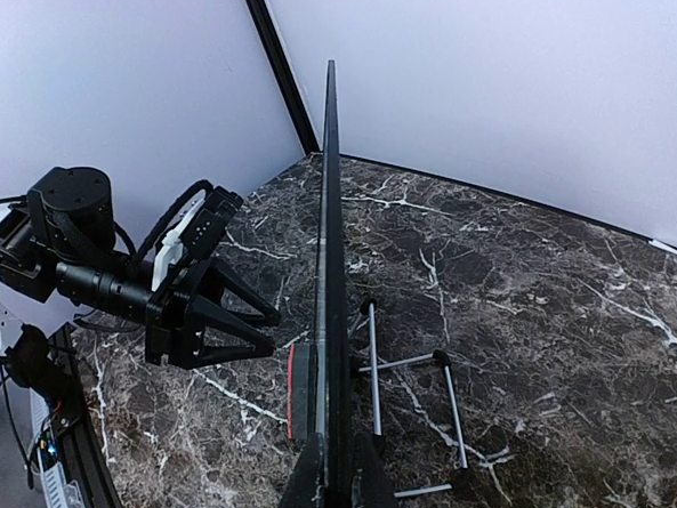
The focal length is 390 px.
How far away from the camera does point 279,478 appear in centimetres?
35.6

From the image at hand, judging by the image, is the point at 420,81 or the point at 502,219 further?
the point at 420,81

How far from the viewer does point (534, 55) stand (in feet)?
1.43

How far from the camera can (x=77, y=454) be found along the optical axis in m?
0.43

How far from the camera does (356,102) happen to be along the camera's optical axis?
765 millimetres

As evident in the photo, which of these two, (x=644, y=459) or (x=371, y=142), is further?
(x=371, y=142)

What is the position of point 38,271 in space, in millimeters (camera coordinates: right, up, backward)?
(-251, -15, -261)

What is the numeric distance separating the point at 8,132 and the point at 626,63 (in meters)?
0.97

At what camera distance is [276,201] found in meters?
0.80

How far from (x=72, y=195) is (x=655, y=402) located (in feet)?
1.80

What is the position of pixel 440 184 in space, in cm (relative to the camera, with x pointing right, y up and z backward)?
(18.0, 12.3, -67.0)

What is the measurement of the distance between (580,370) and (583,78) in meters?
0.36

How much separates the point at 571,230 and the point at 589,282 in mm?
103

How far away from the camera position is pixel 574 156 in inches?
19.05

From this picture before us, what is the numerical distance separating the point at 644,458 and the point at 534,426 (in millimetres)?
118

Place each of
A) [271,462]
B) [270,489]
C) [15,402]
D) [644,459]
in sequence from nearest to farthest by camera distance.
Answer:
1. [644,459]
2. [270,489]
3. [271,462]
4. [15,402]

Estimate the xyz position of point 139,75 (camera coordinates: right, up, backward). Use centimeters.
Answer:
(-39.7, 35.5, -65.6)

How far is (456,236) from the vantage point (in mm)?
557

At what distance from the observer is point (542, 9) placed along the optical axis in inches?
15.07

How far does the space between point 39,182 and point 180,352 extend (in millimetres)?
179

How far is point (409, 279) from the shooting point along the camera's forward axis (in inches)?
20.51

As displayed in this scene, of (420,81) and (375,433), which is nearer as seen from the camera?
(375,433)

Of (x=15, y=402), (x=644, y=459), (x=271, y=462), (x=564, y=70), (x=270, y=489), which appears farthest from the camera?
(x=15, y=402)
